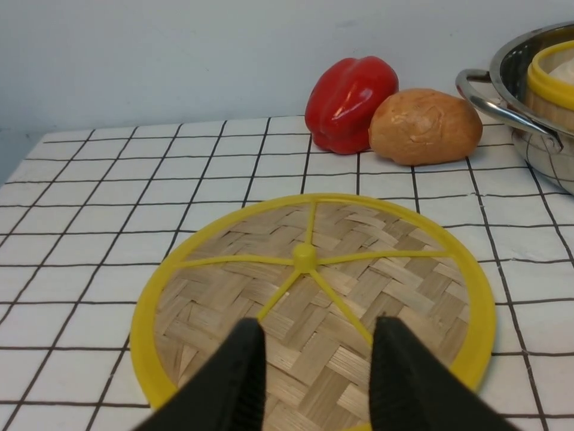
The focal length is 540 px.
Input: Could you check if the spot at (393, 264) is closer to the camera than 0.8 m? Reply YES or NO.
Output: YES
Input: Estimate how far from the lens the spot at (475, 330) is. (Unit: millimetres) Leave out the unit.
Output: 287
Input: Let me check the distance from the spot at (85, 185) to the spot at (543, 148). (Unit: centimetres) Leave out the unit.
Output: 38.0
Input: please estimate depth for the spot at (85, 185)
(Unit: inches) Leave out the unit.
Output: 19.3
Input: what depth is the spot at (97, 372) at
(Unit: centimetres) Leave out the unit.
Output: 31.3
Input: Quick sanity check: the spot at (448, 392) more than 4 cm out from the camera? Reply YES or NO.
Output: YES
